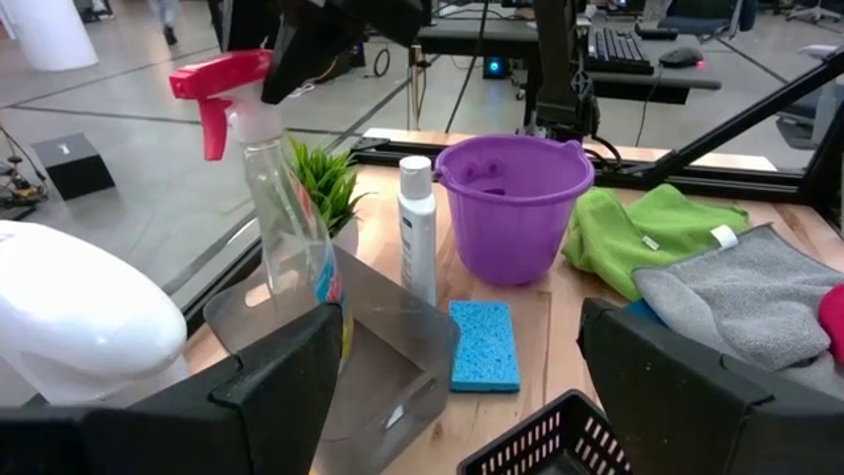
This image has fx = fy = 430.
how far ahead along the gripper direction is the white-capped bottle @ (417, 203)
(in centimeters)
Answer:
It's 24.9 centimeters.
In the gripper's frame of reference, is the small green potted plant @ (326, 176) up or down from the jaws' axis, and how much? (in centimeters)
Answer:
It's 3.2 centimeters down in the gripper's frame.
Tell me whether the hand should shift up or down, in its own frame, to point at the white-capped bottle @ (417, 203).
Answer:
It's down.
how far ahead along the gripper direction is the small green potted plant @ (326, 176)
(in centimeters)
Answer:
It's 34.3 centimeters.
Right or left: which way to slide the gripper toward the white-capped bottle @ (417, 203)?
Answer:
Hmm, left.
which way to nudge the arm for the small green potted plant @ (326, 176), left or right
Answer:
Pretty sure it's left.
